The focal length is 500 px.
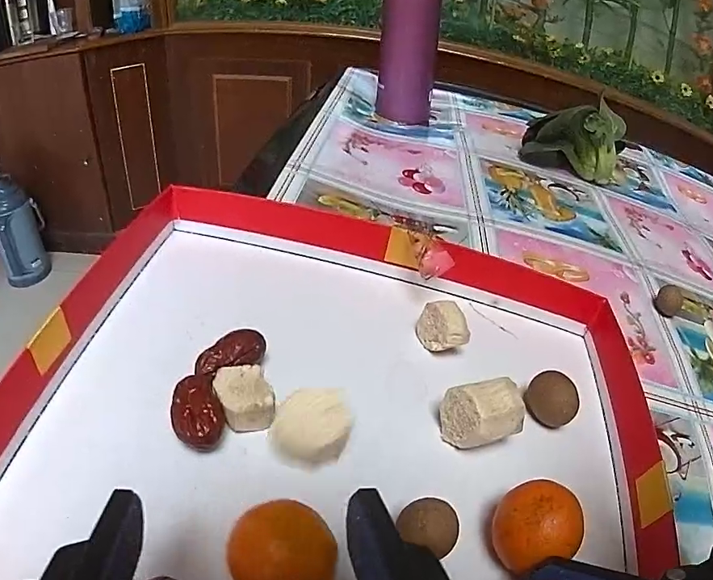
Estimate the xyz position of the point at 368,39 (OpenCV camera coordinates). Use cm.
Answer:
(6.4, -65.9, 119.8)

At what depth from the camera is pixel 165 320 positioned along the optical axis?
0.217m

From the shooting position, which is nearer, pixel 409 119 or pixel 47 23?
pixel 409 119

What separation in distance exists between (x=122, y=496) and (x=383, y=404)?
125 millimetres

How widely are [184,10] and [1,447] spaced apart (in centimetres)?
143.4

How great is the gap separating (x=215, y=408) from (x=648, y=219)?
48.3 cm

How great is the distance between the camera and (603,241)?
0.388 metres

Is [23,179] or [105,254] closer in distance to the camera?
[105,254]

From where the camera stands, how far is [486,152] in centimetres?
50.1

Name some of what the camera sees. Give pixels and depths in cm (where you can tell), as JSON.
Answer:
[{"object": "pale chunk", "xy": [481, 413], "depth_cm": 17.9}, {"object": "tray", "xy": [146, 487]}]

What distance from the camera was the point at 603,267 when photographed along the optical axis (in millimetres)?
351

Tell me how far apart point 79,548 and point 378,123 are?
1.670 feet

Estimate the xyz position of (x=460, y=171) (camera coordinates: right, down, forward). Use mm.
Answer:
(98, -109, 442)

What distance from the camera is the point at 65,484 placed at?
143 millimetres

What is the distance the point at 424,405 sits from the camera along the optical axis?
0.680ft

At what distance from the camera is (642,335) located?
0.975 ft

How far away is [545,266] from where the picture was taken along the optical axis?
1.109 ft

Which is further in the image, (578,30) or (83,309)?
(578,30)
